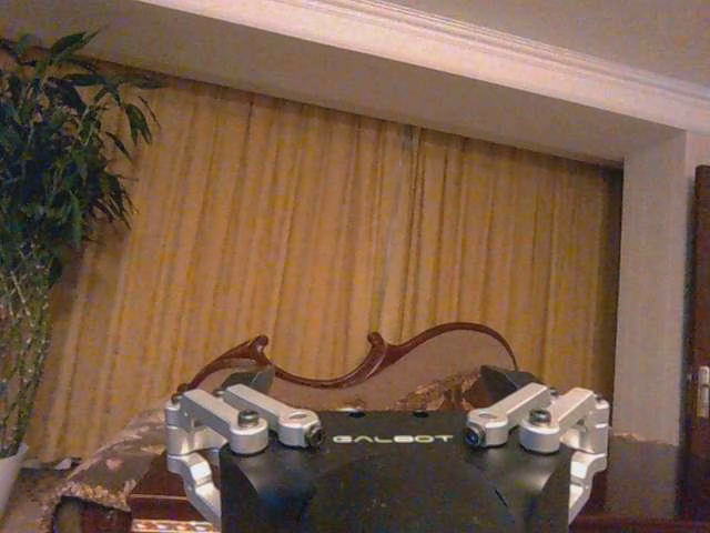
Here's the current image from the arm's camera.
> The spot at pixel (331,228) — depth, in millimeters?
Roughly 2741 millimeters.
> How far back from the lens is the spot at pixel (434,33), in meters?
Roughly 2.102 meters from the viewpoint.
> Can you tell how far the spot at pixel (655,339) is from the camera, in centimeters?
I'd estimate 237.5 centimeters.
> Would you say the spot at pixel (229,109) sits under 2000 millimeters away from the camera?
no
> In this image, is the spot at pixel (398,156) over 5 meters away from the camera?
no
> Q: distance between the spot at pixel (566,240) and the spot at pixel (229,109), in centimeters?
~243.9 centimeters
